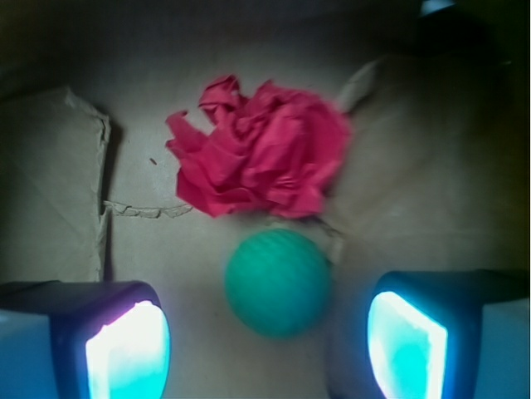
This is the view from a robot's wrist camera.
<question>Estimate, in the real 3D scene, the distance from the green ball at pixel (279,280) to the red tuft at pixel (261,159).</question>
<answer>39 mm.</answer>
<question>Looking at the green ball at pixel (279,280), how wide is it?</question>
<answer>36 mm.</answer>
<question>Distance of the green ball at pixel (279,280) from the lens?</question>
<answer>87 mm.</answer>
